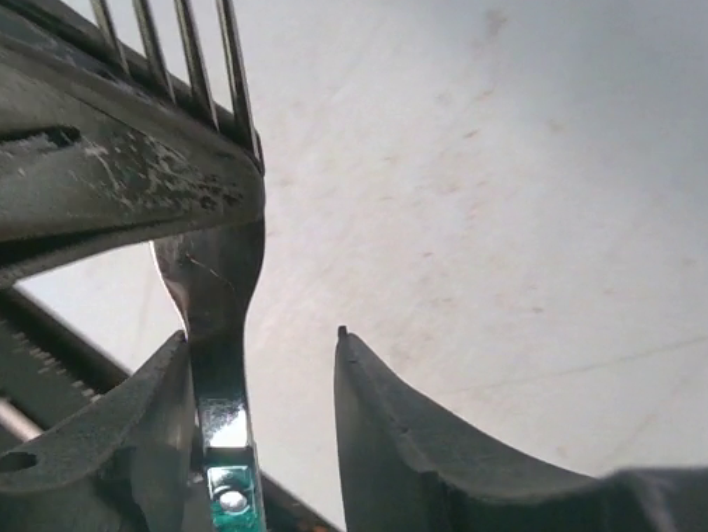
Can you tell how far the fork at (223, 278) is from the camera? Use inches. Digits only.
4.9
Which has more distance from the camera: the spot at (46, 198) or the spot at (152, 341)?
spot at (152, 341)
which is deeper the spot at (219, 309) or the spot at (504, 420)
spot at (504, 420)
Which one is more in the foreground, the spot at (504, 487) or the spot at (53, 317)?
spot at (504, 487)
Estimate how far from the lens the spot at (320, 164) is. Use inches. Digits only.
12.6
